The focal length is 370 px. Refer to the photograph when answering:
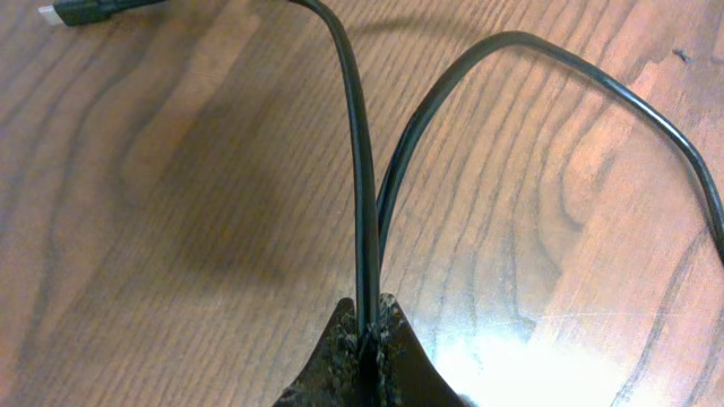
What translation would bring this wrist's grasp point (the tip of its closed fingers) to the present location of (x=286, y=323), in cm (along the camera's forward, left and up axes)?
(6.2, 3.1, -1.7)

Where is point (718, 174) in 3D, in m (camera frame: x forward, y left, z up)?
(0.178, -0.176, 0.013)

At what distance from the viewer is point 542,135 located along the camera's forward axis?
175mm

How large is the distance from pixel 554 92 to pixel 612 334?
11.6 cm

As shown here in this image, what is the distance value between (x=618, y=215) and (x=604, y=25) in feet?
0.32

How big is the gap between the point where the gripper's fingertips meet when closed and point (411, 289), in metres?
0.07

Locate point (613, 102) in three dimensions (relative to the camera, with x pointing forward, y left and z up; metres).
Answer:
(0.179, -0.126, 0.049)

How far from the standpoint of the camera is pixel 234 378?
0.501 ft

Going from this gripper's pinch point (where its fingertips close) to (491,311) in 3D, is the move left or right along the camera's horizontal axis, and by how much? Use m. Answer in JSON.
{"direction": "right", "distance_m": 0.059}

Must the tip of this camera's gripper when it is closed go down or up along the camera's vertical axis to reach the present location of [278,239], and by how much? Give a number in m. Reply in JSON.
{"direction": "up", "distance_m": 0.019}

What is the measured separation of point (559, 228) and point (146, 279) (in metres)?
0.19

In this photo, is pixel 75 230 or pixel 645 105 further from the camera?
pixel 645 105

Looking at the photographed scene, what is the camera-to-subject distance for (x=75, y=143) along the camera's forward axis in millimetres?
162

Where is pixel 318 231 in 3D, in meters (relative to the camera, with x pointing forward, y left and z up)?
(0.163, 0.018, -0.013)

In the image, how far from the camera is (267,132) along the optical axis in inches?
6.58

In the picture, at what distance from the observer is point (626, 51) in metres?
0.18

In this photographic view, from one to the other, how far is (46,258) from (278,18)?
14.8 cm

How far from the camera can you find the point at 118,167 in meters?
0.16

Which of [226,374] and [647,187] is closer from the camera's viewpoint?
[226,374]

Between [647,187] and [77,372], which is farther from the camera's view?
[647,187]

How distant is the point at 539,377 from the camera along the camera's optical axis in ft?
0.53

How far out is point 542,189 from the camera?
0.563 ft

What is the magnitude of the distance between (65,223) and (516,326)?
0.20m

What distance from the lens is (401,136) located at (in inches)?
6.43

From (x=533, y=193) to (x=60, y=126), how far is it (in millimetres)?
217
